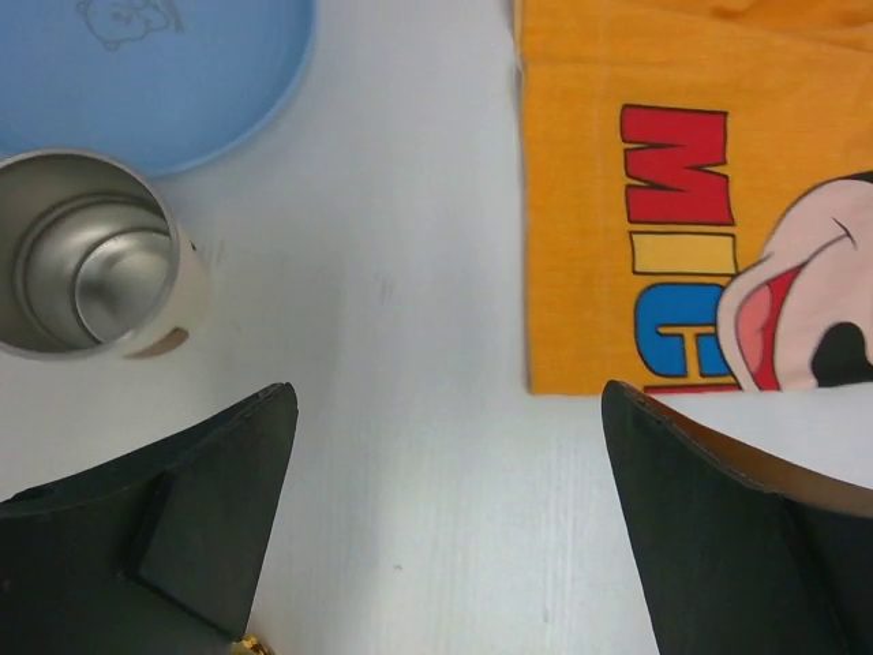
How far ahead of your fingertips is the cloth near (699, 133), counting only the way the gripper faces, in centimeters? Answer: 23.1
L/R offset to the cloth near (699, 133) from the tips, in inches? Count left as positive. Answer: -6.3
